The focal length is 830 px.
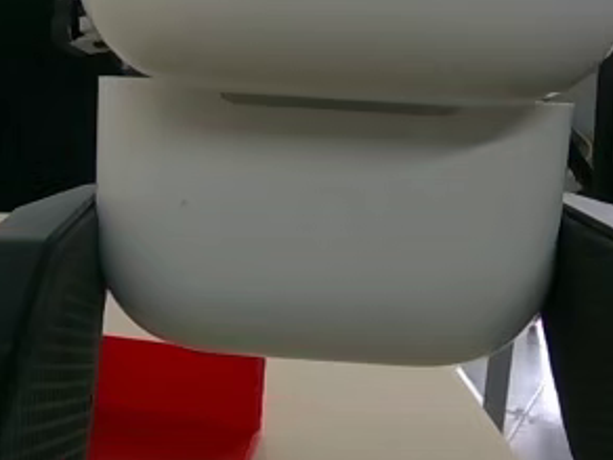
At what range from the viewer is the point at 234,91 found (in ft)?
0.26

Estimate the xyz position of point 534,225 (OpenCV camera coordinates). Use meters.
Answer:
(0.023, -0.001, 0.086)

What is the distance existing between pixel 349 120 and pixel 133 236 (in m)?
0.03

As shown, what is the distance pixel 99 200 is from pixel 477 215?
0.130 feet

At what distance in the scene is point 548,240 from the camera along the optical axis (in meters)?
0.09

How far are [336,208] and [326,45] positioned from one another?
1.8 cm

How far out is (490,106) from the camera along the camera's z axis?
3.20 inches

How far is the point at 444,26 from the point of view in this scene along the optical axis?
0.238ft

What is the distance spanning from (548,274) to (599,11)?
0.03 m

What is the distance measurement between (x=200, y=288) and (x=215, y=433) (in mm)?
286

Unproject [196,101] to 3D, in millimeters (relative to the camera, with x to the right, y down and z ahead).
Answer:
(-11, -13, 83)

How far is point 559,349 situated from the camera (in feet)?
0.30

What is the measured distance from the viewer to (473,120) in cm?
8.3

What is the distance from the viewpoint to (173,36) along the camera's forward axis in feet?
0.24

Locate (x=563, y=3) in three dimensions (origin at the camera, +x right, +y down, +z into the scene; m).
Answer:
(0.022, -0.020, 0.072)

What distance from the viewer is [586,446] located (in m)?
0.09

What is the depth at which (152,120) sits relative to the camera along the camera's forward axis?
0.08 m
